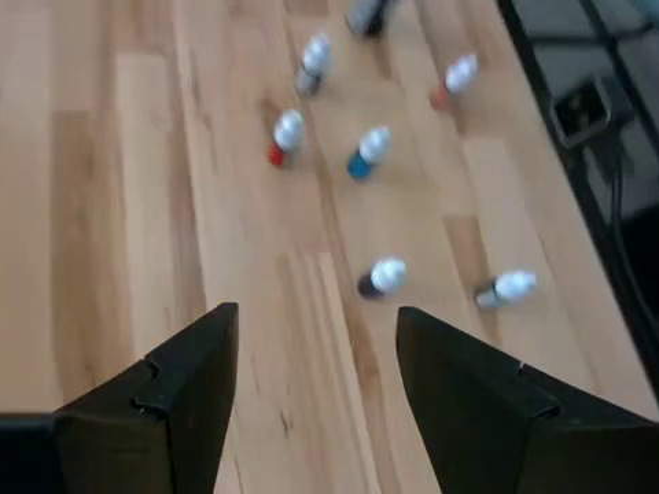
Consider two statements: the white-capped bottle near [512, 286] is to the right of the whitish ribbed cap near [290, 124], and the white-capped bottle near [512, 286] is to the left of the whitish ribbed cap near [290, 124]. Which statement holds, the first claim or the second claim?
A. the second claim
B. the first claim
B.
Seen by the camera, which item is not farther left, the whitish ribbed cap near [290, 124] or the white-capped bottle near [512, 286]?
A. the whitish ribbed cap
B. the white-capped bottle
B.
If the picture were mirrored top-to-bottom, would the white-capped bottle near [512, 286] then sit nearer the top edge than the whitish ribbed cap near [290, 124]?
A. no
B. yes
B.
